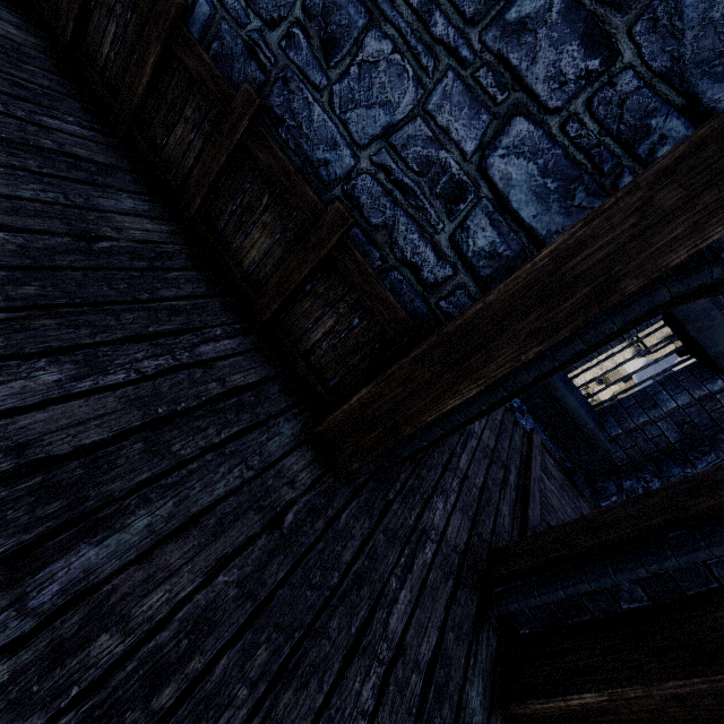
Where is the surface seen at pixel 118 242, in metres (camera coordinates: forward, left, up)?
(2.32, 1.57, 0.77)

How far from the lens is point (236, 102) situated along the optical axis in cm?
238

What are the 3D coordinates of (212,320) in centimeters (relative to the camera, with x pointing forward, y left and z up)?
(251, 104, 29)

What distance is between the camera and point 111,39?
284 centimetres

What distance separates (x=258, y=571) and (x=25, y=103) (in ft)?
11.1

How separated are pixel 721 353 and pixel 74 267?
26.7ft

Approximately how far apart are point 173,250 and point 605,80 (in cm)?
271

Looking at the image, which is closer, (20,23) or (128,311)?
(128,311)

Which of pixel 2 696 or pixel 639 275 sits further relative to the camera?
pixel 639 275

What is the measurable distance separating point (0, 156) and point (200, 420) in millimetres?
1918

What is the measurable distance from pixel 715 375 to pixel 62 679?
26.9ft

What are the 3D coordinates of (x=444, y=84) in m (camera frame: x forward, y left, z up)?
(1.91, -0.43, 1.46)

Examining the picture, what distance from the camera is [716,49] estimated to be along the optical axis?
1459 mm

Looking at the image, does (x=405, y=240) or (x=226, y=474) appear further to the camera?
(x=405, y=240)

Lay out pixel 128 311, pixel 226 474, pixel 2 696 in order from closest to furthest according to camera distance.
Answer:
pixel 2 696, pixel 226 474, pixel 128 311

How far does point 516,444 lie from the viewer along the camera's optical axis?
552 cm

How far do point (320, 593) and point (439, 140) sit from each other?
8.21ft

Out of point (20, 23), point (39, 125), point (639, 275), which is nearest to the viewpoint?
point (639, 275)

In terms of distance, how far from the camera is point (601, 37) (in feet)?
5.26

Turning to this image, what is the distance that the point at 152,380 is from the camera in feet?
6.34

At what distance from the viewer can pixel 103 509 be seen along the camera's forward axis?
1461 mm

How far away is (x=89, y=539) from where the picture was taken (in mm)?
1375

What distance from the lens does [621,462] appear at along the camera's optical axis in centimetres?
668
